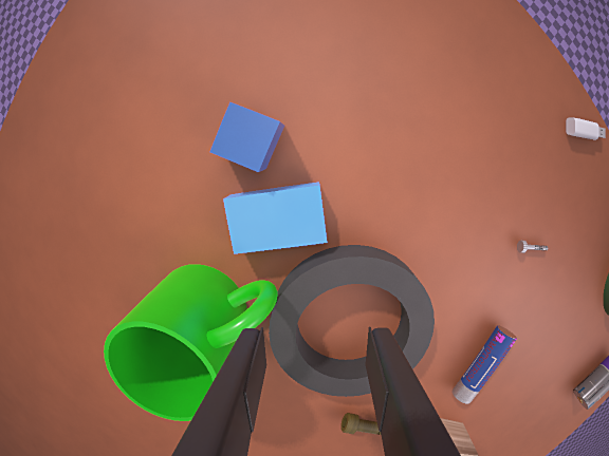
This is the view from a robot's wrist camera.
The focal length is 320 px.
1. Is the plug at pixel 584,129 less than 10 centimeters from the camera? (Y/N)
N
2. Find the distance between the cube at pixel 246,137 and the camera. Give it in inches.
7
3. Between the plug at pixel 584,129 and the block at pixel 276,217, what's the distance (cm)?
24
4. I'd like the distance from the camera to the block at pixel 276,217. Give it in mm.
190
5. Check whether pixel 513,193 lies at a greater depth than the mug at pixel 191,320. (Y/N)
Y
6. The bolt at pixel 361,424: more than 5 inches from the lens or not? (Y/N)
Y
